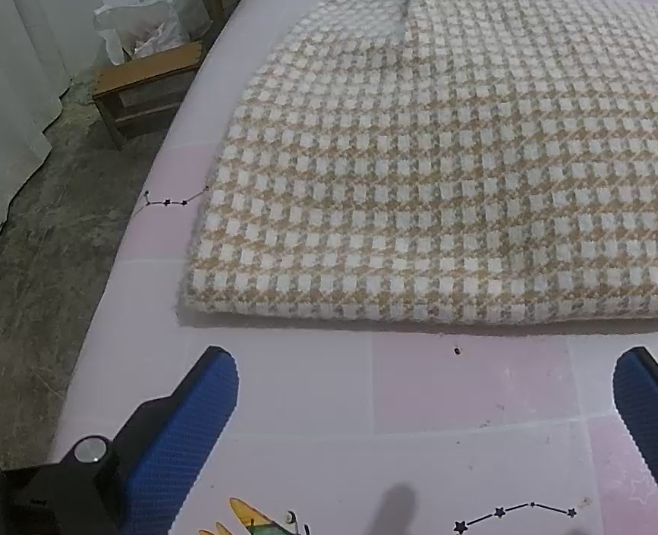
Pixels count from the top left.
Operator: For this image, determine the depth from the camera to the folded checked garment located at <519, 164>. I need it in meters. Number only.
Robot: 0.214
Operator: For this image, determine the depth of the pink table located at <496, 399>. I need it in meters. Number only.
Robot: 0.196
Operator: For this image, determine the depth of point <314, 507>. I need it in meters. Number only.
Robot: 0.186
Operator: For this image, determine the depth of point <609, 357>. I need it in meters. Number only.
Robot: 0.193
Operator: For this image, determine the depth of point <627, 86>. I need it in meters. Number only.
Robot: 0.205
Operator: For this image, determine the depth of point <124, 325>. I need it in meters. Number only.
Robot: 0.253
